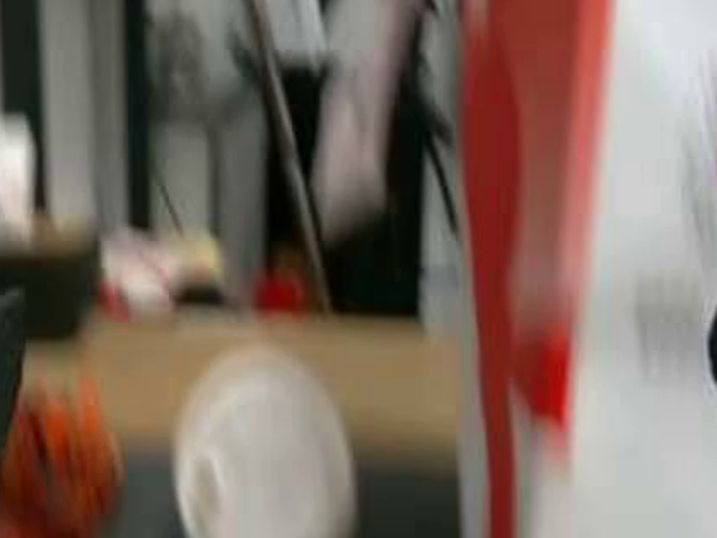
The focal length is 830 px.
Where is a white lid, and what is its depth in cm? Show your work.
Position in the image: (260, 450)
Edge pixels: (174, 481), (354, 481)
Apparent size = 354 - 174 = 180 px
Real size ≈ 9.0 cm
Distance from the camera = focal length × real size / apparent size = 830 × 9.0 / 180 = 41.5 cm
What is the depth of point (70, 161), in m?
1.180
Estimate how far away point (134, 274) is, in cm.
130.1
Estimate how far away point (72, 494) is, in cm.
47.2
